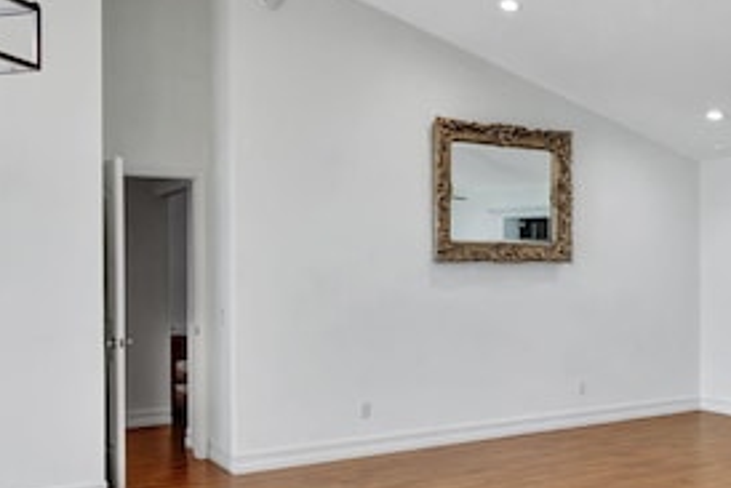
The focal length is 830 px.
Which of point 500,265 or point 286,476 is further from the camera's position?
point 500,265

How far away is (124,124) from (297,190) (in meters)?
1.32

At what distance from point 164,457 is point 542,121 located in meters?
4.23

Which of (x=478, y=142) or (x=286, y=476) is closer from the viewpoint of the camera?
(x=286, y=476)

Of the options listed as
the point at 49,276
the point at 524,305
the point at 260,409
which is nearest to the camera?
the point at 49,276

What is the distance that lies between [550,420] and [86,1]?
16.2ft

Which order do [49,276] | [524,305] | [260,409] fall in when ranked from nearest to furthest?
[49,276], [260,409], [524,305]

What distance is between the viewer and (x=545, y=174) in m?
7.32

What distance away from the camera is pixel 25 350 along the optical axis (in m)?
5.03

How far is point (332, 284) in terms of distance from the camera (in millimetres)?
6345

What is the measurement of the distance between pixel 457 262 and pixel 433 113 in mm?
1247

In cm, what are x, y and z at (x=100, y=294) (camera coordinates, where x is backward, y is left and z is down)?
(-522, 157, 31)

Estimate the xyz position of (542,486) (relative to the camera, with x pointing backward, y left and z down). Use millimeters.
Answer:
(-5399, -1193, 1620)

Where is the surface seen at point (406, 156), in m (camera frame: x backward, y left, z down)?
(-6.70, -0.36, -0.71)

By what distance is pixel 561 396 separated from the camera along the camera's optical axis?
7.34 meters

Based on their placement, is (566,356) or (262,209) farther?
(566,356)

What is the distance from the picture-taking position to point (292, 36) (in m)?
6.25

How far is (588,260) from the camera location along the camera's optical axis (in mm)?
7531

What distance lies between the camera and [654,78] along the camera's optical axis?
6.58 metres

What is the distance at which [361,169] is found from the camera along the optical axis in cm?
650

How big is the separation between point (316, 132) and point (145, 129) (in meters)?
1.23

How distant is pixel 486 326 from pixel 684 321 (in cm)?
249

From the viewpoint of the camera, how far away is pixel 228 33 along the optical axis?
6.08 metres
